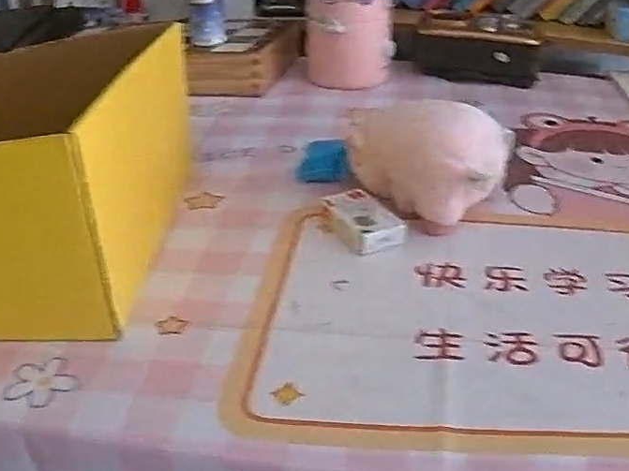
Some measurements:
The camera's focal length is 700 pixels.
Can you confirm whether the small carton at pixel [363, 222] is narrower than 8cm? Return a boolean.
true

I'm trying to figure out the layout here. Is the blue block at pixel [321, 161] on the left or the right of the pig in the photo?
left

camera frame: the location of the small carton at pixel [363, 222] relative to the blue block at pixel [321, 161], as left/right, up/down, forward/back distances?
3.0cm to the right, 5.3cm down and 6.3cm back

